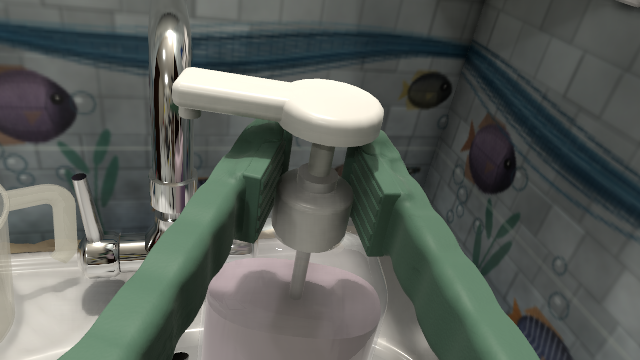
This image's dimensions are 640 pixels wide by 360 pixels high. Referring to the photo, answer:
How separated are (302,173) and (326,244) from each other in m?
0.026

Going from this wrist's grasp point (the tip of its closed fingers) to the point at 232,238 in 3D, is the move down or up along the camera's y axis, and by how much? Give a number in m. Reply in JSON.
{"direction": "down", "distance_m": 0.025}

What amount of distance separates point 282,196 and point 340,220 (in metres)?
0.021

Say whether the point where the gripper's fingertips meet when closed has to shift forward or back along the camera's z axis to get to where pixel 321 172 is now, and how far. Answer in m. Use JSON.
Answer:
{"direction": "back", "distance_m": 0.021}

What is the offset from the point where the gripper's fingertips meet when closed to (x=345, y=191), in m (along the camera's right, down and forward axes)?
(0.010, 0.012, -0.014)

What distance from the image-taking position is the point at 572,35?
1.044ft

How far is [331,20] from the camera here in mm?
379

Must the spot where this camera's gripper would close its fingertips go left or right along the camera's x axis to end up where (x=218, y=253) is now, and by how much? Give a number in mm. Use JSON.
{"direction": "left", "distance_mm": 26}

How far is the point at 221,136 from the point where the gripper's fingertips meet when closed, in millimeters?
252

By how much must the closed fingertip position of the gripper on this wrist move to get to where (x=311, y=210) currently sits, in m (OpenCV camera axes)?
(-0.001, 0.018, -0.024)

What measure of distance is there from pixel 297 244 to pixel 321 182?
2.3 centimetres

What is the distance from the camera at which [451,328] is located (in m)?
0.109

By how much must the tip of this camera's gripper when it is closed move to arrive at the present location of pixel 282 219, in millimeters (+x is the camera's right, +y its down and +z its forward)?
(-11, 21, -18)

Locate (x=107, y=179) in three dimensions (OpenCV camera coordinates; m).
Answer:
(-0.185, 0.000, 0.405)

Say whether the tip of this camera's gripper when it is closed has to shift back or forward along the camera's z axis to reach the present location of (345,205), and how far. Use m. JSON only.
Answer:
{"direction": "back", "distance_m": 0.019}

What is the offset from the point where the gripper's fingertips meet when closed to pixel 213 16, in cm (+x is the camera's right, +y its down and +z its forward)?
(-7.9, -11.6, 17.6)

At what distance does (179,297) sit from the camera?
10.1 cm

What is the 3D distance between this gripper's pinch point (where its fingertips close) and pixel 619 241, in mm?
222

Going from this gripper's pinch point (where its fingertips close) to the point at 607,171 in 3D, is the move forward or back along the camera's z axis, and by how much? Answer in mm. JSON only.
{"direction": "forward", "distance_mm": 118}

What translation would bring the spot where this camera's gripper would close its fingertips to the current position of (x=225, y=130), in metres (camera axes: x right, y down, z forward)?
(-0.082, -0.036, 0.232)
